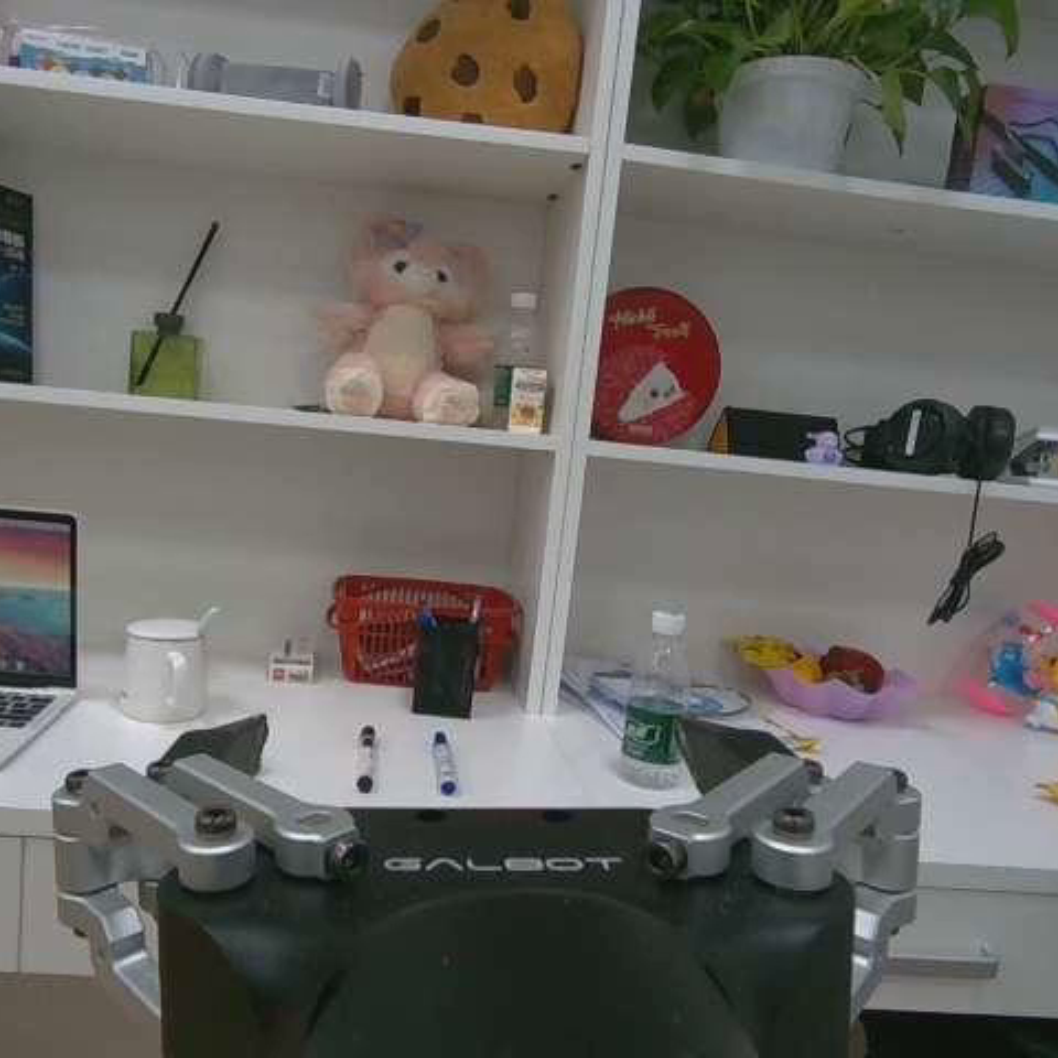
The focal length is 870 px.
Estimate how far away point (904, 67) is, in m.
1.04
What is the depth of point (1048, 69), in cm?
123.9
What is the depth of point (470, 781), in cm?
85.3
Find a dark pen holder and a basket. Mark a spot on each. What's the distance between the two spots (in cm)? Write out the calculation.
Dark pen holder: pixel (448, 649), depth ≈ 102.5 cm
Basket: pixel (375, 611), depth ≈ 110.7 cm
Offset in the image plane ≈ 9.9 cm
Depth offset = 110.7 − 102.5 = 8.2 cm
Straight-line distance = √(offset in the image plane² + depth offset²) = √(9.9² + 8.2²) = 12.9 cm
